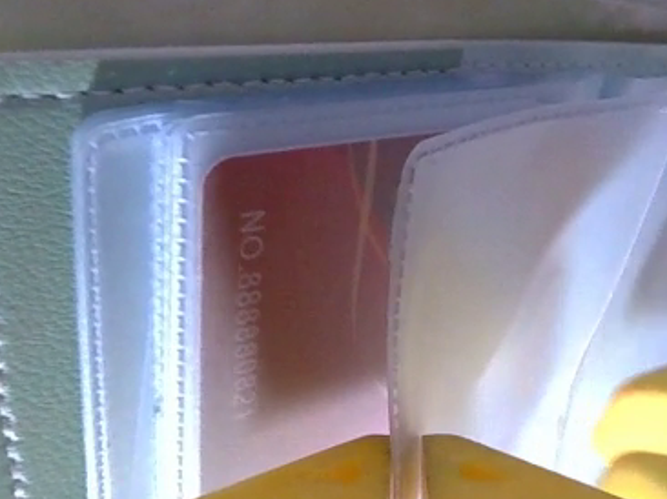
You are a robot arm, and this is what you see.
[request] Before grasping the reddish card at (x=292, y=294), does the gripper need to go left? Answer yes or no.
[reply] yes
